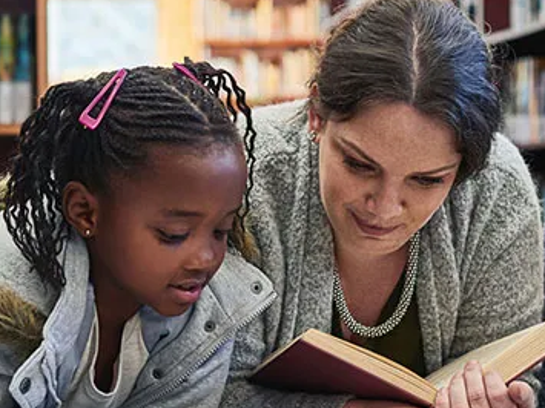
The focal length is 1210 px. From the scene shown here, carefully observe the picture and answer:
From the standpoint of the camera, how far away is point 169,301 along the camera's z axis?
4.25 feet

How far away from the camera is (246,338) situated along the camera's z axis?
1524mm

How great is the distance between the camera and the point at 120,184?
1.26m

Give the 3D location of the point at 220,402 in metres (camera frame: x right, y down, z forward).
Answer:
(-0.06, 0.24, 1.49)

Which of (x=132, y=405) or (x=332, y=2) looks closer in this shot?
(x=132, y=405)

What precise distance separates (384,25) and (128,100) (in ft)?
1.12

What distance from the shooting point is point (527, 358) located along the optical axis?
1.35m

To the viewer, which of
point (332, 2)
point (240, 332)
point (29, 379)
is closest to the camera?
point (29, 379)

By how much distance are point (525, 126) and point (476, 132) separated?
271cm

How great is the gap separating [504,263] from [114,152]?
1.99 feet

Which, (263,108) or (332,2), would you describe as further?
(332,2)

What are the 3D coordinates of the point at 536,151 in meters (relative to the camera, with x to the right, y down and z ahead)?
(0.91, -0.18, 4.12)

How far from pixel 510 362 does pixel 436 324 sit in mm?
259

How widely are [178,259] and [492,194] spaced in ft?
1.76

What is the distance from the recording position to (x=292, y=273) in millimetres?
1566

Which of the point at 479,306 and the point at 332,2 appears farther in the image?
the point at 332,2

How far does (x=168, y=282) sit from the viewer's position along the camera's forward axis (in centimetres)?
127

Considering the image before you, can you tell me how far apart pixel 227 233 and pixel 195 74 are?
7.6 inches

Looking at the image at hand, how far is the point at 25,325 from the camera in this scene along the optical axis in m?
1.27

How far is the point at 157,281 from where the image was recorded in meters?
1.27

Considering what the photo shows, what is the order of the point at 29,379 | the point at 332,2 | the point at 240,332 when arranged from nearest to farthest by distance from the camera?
the point at 29,379 → the point at 240,332 → the point at 332,2

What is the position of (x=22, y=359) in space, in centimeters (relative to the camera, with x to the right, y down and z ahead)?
(-26, 16, 128)

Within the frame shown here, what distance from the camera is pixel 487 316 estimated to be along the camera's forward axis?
1.62 m
